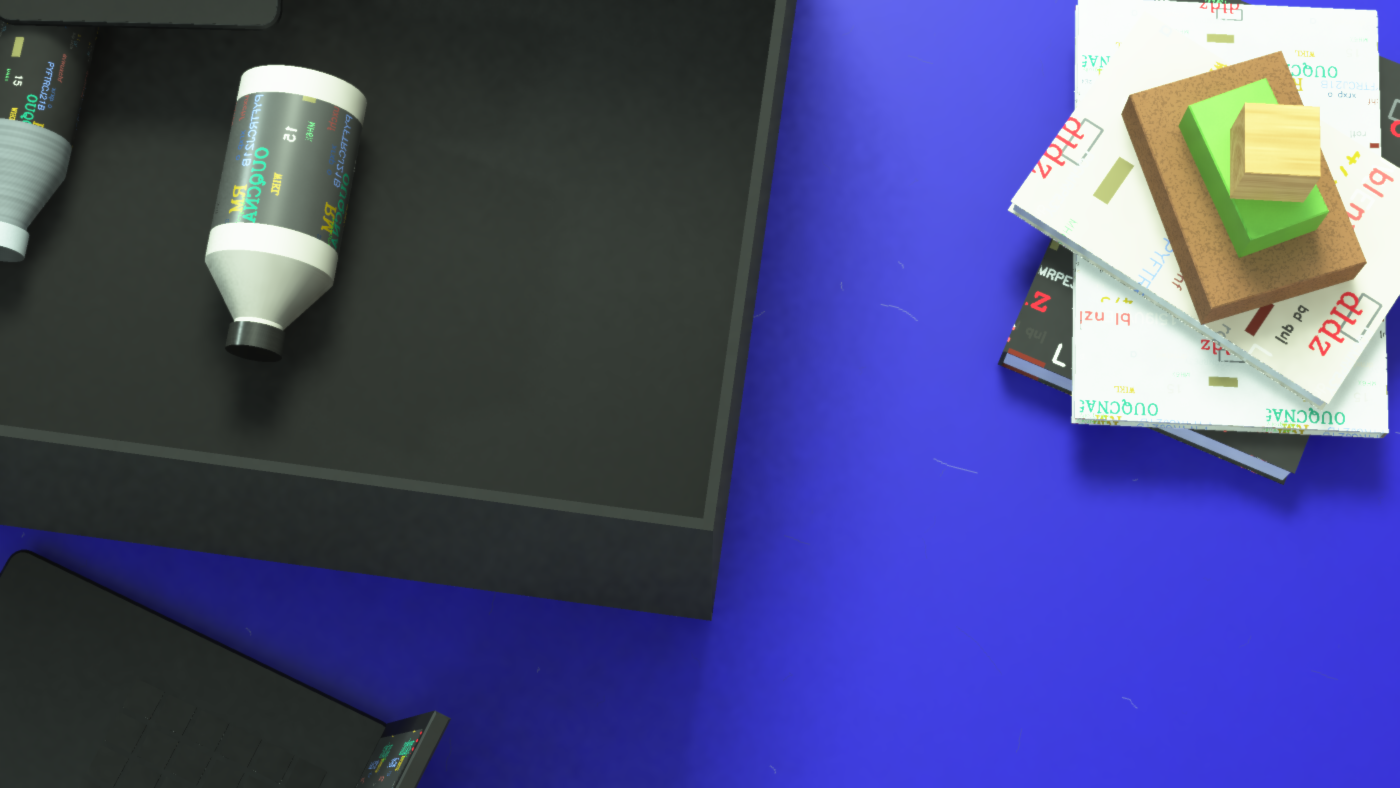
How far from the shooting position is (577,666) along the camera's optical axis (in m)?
1.285

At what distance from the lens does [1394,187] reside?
4.266 ft

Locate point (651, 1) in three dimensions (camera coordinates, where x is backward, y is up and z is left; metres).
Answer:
(-1.383, 0.221, 0.027)

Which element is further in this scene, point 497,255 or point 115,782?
point 497,255

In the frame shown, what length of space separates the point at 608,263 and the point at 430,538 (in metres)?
0.227

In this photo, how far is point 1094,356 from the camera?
4.234 feet

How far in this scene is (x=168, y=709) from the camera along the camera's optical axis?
126.6 cm

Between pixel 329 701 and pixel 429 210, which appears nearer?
pixel 329 701

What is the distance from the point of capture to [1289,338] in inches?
50.31

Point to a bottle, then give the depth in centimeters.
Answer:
[282, 201], 128.0 centimeters

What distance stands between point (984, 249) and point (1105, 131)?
93 mm

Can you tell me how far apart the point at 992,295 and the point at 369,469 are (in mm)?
350

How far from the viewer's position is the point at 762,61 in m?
1.373

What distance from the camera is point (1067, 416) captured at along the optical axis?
52.00 inches

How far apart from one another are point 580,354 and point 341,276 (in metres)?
0.138

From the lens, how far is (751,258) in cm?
112.7

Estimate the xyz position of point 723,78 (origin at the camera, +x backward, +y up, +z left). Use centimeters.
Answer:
(-137.1, 17.6, -1.3)

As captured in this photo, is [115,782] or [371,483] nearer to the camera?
[371,483]
